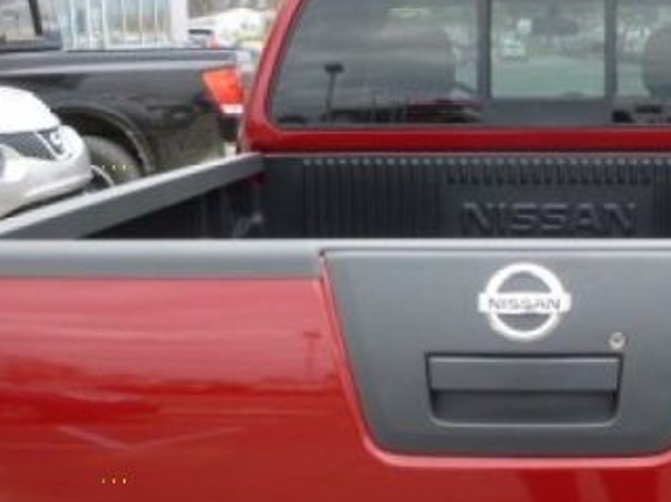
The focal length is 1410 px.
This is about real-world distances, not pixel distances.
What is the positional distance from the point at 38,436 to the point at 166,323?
291 millimetres

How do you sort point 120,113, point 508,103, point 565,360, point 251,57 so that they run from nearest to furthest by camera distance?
point 565,360, point 508,103, point 120,113, point 251,57

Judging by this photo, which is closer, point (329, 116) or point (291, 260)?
point (291, 260)

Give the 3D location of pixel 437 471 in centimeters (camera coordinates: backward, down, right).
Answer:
(-231, 36, 17)

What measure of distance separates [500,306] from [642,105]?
2.26 m

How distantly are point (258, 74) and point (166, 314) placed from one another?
87.9 inches

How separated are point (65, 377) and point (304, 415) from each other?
400 millimetres

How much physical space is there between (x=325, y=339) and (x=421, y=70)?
2.28 meters

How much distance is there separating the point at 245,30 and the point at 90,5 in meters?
9.36

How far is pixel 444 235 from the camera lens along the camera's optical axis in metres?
4.49

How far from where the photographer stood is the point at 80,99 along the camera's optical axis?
444 inches

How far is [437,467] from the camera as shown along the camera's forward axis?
2.32m

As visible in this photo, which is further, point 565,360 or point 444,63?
point 444,63

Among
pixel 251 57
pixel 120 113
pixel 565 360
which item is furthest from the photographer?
pixel 251 57

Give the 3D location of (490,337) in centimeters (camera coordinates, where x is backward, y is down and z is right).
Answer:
(-232, 14, 25)

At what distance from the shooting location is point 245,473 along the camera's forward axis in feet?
7.76

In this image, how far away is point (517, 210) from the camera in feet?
14.7

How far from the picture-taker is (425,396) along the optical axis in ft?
7.63

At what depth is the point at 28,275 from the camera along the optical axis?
2446 millimetres

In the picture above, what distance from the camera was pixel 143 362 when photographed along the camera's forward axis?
2376 mm

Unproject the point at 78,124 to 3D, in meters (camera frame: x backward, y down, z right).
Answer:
(-11.42, -0.96, -1.97)

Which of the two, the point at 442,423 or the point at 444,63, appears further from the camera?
the point at 444,63

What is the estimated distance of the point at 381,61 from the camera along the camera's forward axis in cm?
449
